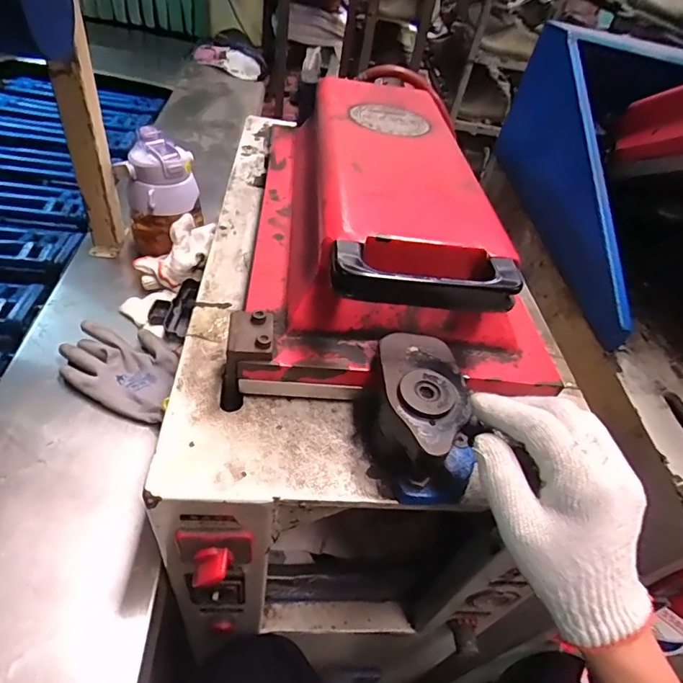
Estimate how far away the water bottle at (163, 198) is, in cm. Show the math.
Edge pixels: (136, 134), (170, 249)
Physical span ≈ 18.2 cm
Apparent span = √((170 − 136)² + (249 − 134)²) = 120 px
Focal length ≈ 470 px
Distance from the camera = focal length × physical span ÷ apparent span = 470 × 18.2 ÷ 120 = 71.3 cm
